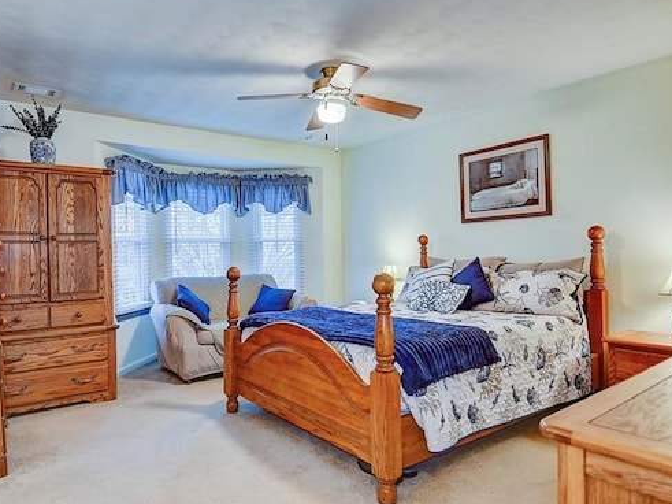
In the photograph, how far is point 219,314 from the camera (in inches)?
197

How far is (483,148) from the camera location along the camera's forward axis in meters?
4.39

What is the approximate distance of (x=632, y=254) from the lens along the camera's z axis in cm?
347

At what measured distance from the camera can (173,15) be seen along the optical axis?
7.83ft

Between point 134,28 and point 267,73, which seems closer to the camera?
point 134,28

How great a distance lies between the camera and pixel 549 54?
3.10 meters

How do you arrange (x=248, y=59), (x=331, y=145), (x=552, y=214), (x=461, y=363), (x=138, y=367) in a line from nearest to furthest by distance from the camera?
1. (x=461, y=363)
2. (x=248, y=59)
3. (x=552, y=214)
4. (x=138, y=367)
5. (x=331, y=145)

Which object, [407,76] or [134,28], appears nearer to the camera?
[134,28]

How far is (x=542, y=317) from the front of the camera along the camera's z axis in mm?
3248

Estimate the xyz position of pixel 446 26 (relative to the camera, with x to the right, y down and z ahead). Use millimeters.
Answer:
(601, -1230, 2632)

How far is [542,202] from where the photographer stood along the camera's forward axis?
3.99 m

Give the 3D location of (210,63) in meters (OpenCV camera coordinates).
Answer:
(-0.82, -1.22, 3.02)

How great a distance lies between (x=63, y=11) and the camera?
2.30m

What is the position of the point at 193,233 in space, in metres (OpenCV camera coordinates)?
(-1.72, -0.22, 5.60)

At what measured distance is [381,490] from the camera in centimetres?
221

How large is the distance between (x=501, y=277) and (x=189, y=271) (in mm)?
3532

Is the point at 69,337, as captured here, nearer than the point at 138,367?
Yes

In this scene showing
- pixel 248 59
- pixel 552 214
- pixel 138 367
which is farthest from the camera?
pixel 138 367

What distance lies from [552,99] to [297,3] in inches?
97.6

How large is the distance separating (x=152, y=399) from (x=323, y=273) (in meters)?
2.59

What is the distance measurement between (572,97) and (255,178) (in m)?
3.45

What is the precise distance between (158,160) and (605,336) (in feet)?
14.7

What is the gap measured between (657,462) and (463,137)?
13.3ft
